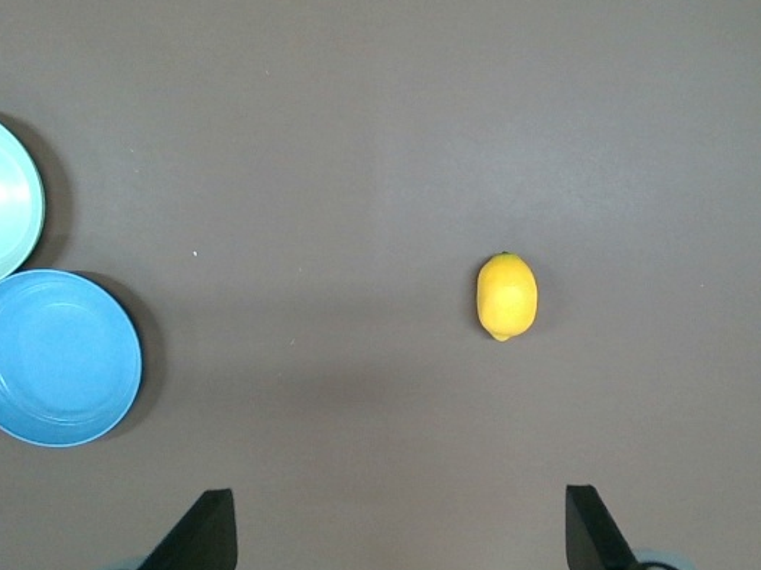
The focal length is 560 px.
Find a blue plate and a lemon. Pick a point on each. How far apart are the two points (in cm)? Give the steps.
Blue plate: at (55, 352), depth ≈ 61.9 cm
Lemon: at (507, 291), depth ≈ 56.0 cm
Difference in the image plane ≈ 50.0 cm
Depth difference = 61.9 - 56.0 = 5.9 cm
Straight-line distance = √(difference in the image plane² + depth difference²) = √(50.0² + 5.9²) = 50.3 cm
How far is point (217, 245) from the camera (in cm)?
61.1
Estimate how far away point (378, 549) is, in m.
0.648
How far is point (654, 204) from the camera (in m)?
0.600
